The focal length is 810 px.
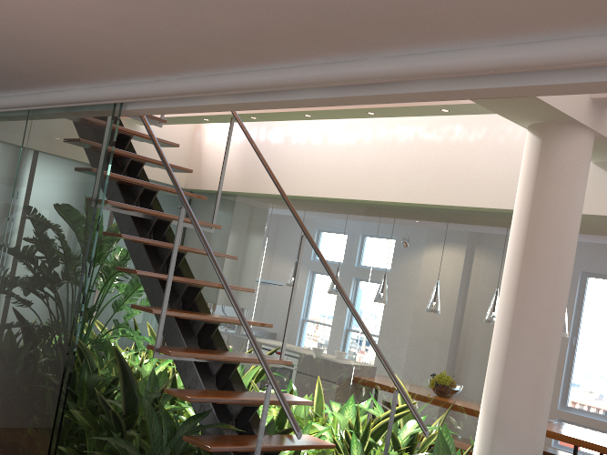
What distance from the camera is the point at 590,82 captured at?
2198 millimetres

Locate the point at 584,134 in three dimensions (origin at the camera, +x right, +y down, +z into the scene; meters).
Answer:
(1.36, -0.45, 3.89)

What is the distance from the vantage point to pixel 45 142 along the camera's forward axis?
436 cm

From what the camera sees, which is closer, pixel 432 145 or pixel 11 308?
pixel 11 308

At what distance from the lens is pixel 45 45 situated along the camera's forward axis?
3.26 metres

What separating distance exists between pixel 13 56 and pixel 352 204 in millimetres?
3052

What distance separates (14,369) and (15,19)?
1967mm

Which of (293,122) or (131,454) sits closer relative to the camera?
(131,454)

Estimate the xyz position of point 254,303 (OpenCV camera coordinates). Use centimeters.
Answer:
(-41, 63, 670)

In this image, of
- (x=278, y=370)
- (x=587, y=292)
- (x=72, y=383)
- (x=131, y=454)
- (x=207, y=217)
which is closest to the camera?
(x=131, y=454)

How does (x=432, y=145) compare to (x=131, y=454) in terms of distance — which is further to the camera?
(x=432, y=145)

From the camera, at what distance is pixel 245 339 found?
6.71m

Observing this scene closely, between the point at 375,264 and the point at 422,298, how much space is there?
510 millimetres

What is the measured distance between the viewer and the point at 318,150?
20.5 feet

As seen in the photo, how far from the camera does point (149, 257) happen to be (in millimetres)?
4380

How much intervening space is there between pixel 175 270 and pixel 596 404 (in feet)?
21.4

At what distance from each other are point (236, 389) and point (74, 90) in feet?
5.47

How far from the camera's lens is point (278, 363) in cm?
412

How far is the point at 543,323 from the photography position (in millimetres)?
3809

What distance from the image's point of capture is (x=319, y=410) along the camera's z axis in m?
5.39

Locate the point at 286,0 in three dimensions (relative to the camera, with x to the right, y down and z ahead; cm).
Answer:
(-5, -62, 223)

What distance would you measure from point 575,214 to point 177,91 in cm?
197

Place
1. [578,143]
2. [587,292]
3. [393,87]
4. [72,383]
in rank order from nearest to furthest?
[393,87] → [578,143] → [72,383] → [587,292]
